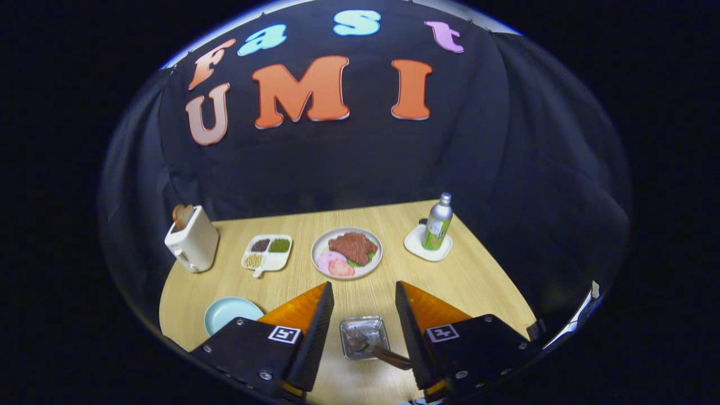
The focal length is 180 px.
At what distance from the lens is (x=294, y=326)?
0.07 meters

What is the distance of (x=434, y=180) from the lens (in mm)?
762

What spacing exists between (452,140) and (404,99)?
10.69 inches

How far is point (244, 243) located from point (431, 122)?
88.1 cm

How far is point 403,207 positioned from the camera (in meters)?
0.79

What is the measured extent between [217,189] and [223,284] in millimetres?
593

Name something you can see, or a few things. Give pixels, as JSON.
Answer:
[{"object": "wire cutlery holder", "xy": [366, 330]}]

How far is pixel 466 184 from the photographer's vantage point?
0.78m

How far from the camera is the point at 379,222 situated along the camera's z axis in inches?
27.37

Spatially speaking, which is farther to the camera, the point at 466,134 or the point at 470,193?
the point at 470,193

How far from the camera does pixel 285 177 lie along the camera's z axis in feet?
2.33

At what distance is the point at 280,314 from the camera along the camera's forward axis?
8.4 cm

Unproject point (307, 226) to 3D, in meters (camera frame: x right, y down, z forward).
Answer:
(-0.217, 0.074, 0.684)

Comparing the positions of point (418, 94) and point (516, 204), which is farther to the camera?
point (516, 204)

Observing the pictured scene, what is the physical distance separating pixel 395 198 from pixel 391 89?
1.715ft

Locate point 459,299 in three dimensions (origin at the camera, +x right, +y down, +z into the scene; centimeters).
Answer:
(23.8, 25.9, 36.7)

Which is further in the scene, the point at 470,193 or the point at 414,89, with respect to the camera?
the point at 470,193

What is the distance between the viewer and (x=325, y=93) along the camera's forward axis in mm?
505
